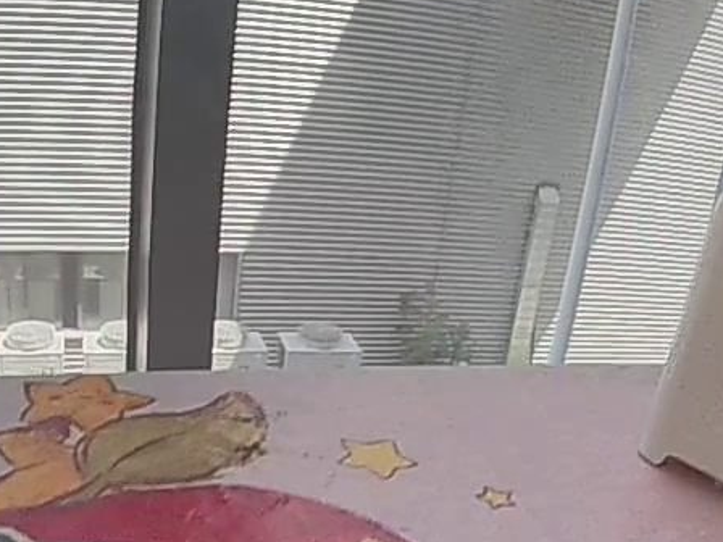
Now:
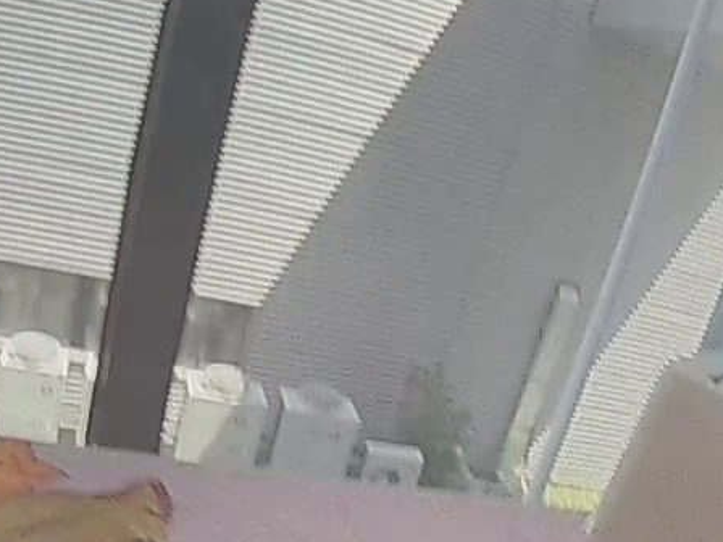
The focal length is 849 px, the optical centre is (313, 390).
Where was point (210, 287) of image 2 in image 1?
[220, 234]
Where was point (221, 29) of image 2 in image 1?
out of view
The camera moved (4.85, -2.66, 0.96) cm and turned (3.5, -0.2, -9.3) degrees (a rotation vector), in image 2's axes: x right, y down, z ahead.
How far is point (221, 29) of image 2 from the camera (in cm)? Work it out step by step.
Match in image 1: out of view, so can't triangulate
Depth by eye ≈ 66.3 cm
